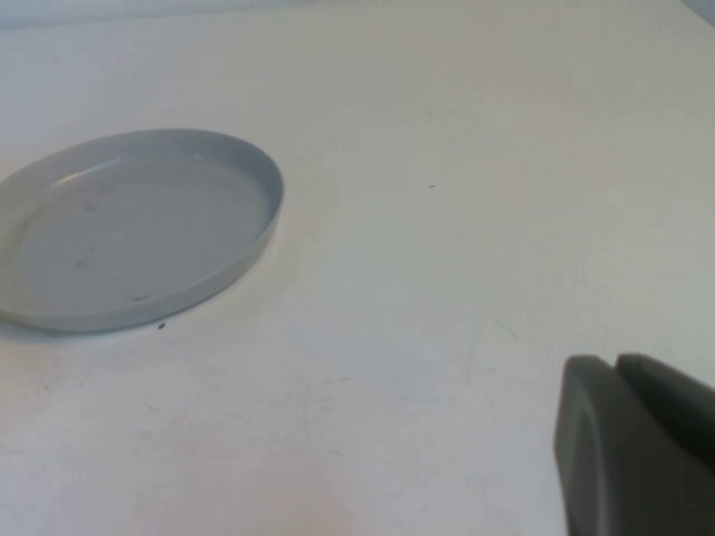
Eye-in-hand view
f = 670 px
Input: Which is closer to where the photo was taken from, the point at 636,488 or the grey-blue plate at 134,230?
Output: The point at 636,488, by the look of it.
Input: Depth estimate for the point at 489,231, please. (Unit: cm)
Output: 39.7 centimeters, roughly.
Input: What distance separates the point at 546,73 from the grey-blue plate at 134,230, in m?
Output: They're about 0.362 meters apart.
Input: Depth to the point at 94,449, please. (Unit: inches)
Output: I'd estimate 11.3 inches.
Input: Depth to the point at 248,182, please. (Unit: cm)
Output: I'd estimate 44.7 centimeters.
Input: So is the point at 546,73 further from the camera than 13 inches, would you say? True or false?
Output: True.
